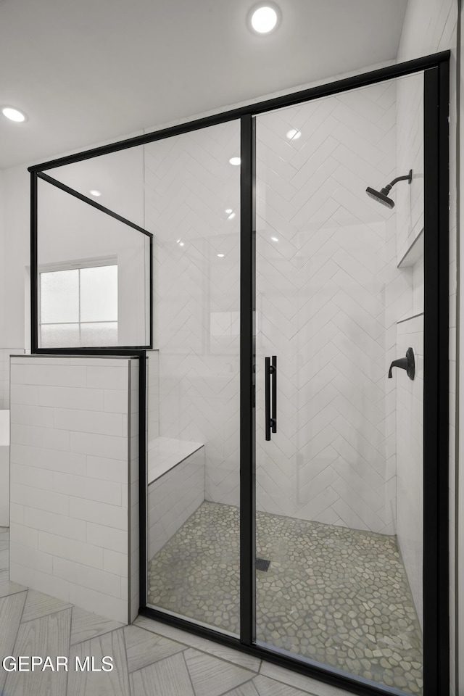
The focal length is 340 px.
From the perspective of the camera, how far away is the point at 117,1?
1.75 metres

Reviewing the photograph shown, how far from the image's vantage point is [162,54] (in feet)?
6.85

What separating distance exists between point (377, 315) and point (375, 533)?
0.72m

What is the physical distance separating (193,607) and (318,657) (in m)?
0.51

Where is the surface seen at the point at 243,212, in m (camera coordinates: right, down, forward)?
(0.04, -0.50, 1.27)

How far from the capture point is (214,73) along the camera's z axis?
2.23 m

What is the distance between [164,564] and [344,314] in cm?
127

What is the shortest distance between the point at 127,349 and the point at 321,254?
3.18 feet

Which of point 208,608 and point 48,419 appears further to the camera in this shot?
point 48,419

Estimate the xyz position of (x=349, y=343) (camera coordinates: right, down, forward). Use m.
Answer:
(0.39, -0.02, 1.15)

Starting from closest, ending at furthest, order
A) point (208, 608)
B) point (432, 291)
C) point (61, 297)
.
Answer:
point (432, 291) → point (208, 608) → point (61, 297)

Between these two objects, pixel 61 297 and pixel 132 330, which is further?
pixel 61 297

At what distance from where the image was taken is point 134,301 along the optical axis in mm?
1636

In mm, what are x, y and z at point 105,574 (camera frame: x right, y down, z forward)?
(-552, 989, 1494)

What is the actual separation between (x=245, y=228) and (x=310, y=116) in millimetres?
424

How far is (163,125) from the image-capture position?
2.79 meters

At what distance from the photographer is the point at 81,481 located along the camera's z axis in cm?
156

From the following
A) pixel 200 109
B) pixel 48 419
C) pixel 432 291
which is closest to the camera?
pixel 432 291

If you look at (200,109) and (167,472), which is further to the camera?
(200,109)

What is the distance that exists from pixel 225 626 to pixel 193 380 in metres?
0.97

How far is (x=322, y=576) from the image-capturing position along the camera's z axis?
120cm

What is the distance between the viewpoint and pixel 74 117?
269cm

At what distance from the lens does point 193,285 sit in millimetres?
1374
